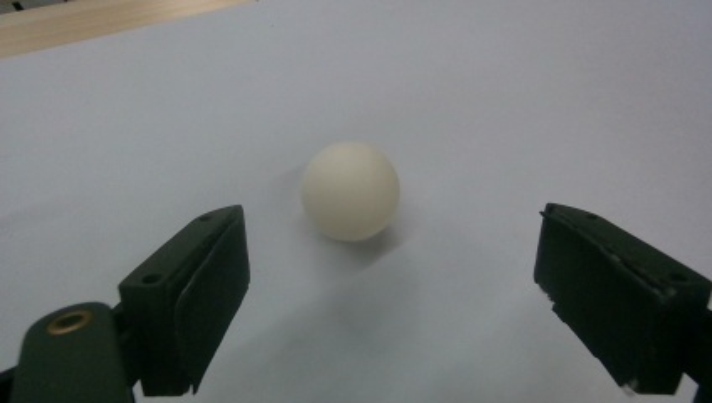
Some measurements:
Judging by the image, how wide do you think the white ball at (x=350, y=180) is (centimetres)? Just about 3.7 centimetres.
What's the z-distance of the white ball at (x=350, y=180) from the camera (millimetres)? Depth: 133 millimetres.
